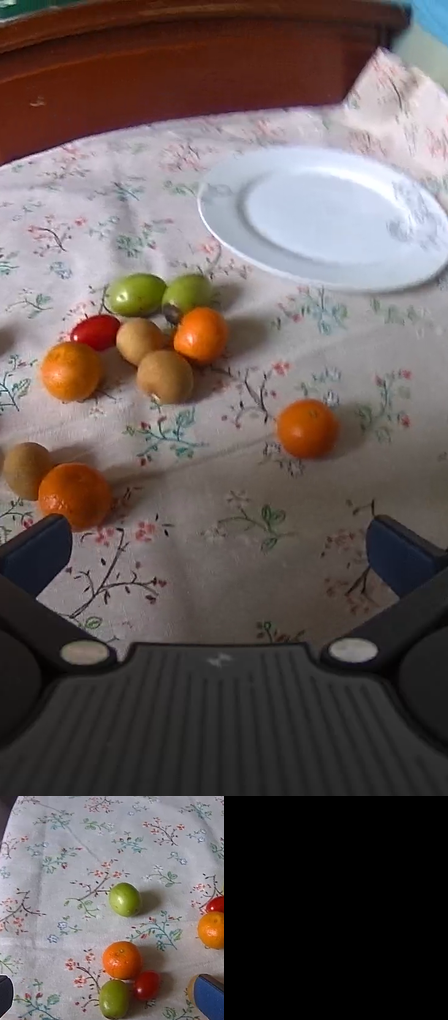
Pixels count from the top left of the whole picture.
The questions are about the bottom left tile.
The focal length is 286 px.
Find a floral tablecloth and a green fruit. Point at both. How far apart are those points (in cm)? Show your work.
Floral tablecloth: pixel (65, 828), depth: about 36.3 cm
Green fruit: pixel (114, 998), depth: about 20.4 cm
Offset across the image: about 18.1 cm
Depth offset = 36.3 - 20.4 = 15.9 cm
Total distance = sqrt(offset across the image^2 + depth offset^2) = sqrt(18.1^2 + 15.9^2) = 24.1 cm
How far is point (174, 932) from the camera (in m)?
0.260
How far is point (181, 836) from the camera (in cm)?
34.5
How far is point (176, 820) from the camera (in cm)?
36.2
